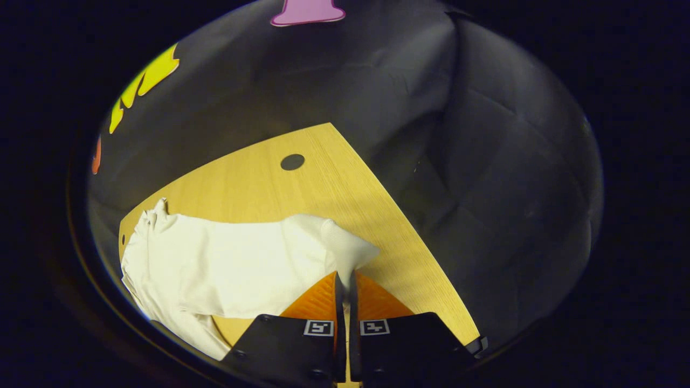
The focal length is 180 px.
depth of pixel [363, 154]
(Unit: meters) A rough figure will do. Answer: 0.55 m
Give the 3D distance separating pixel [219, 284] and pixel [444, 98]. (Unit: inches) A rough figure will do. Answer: 28 in
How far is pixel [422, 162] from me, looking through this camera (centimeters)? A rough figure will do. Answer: 57 cm
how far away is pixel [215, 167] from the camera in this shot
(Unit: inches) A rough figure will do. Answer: 14 in
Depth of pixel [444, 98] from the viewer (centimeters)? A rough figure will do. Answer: 36 cm
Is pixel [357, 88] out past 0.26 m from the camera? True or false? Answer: true
